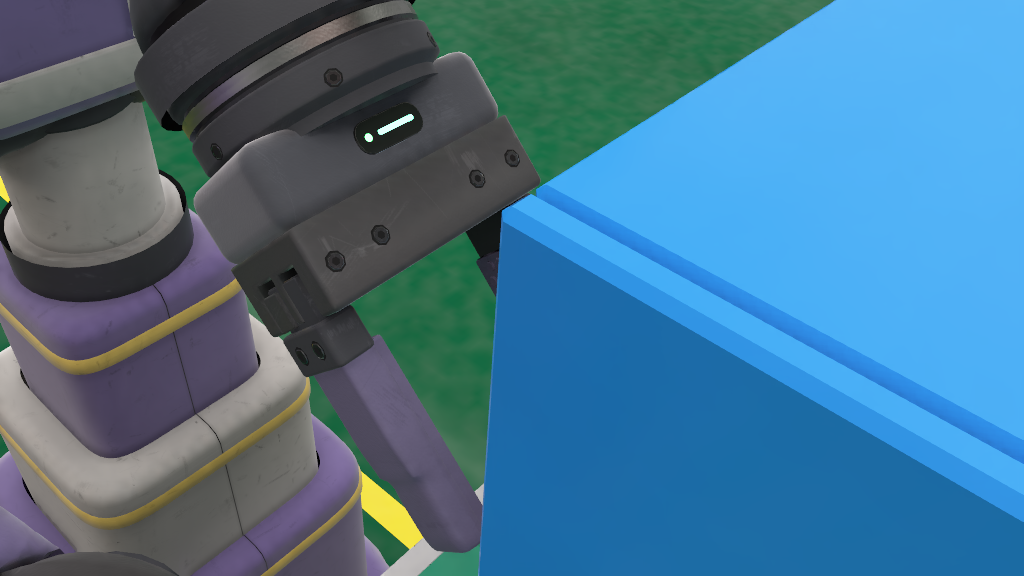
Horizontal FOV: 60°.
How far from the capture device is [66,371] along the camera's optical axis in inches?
22.86

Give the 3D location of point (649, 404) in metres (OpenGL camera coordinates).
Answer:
(0.015, -0.013, -0.096)

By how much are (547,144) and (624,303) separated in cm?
214.3

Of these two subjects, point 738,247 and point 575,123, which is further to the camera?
point 575,123

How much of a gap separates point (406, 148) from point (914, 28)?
4.29 inches

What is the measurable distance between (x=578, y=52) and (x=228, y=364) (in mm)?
2093

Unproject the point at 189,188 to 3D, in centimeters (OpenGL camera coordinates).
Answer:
(-72.1, 22.2, -197.4)

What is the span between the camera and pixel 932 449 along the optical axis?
7.5cm

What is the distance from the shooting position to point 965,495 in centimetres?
7.4

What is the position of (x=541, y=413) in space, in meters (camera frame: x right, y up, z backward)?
(0.004, -0.016, -0.111)

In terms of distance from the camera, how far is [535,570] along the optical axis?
0.432 ft

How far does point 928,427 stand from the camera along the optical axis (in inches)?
3.02

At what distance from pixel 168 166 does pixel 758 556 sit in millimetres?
2125

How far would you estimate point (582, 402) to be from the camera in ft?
0.340

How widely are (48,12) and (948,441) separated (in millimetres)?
477

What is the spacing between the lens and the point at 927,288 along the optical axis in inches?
3.58

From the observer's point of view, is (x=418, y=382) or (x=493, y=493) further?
(x=418, y=382)

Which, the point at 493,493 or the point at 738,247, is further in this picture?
the point at 493,493

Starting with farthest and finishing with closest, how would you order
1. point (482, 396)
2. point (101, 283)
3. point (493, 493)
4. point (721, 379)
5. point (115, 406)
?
point (482, 396) → point (115, 406) → point (101, 283) → point (493, 493) → point (721, 379)

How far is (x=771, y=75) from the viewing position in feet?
0.408

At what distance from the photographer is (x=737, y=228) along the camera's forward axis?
0.097 m

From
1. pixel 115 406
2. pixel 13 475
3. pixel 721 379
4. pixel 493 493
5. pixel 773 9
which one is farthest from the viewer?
pixel 773 9

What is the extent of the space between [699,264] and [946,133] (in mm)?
47
